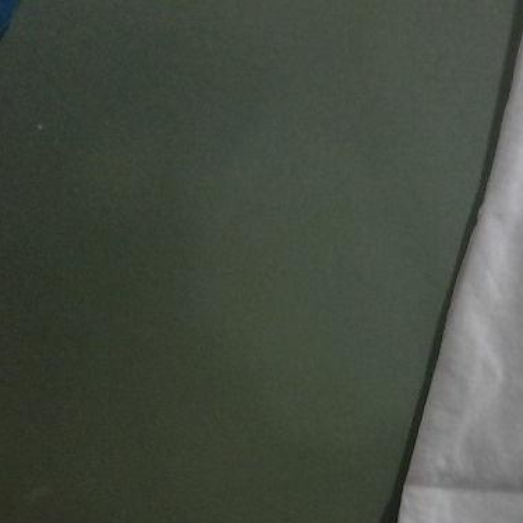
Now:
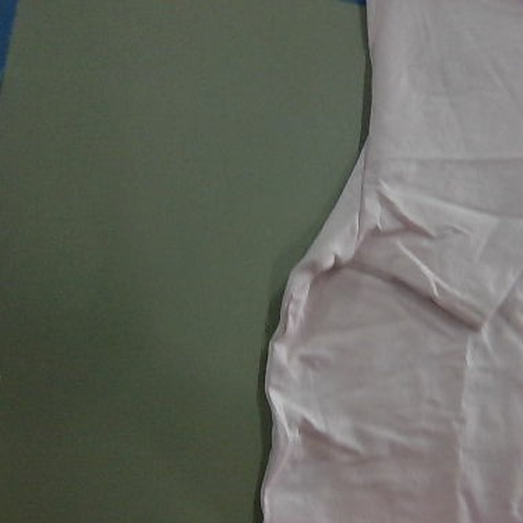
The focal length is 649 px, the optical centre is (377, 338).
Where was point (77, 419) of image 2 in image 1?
[137, 213]
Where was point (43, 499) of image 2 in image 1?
[55, 330]
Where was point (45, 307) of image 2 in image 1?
[129, 34]
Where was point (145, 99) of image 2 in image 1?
out of view
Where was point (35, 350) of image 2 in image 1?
[99, 95]
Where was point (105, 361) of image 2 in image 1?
[200, 133]
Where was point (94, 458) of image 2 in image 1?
[149, 281]
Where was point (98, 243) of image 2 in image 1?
out of view
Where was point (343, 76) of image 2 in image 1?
out of view
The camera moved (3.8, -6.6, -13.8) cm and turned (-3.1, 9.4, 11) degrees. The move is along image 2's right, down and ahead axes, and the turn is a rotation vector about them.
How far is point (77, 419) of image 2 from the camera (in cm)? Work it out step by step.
Same point in image 1: (137, 213)
Lens distortion: small
Without the rotation = (137, 213) rotated by (3.1, -9.4, -11) degrees = (-22, 228)
Parallax in y = 228 - 419 = -191 px
Pixels from centre = 228 - 338 = -110 px
Depth = (focal length · move down - pixels from centre · move ahead) / parallax = (649 · (-6.6) - (-110) · (-13.8)) / (-191) = (-4283.4 - 1518) / (-191) = -5801.4 / (-191) = 30.4 cm
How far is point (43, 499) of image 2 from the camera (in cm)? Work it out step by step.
Same point in image 1: (55, 330)
Lens distortion: small
Without the rotation = (55, 330) rotated by (3.1, -9.4, -11) degrees = (-89, 371)
Parallax in x = -89 - 43 = -132 px
Pixels from centre = -89 - 377 = -466 px
Depth = (focal length · move right - pixels from centre · move ahead) / parallax = (649 · 3.8 - (-466) · (-13.8)) / (-132) = (2466.2 - 6430.8) / (-132) = -3964.6 / (-132) = 30.0 cm
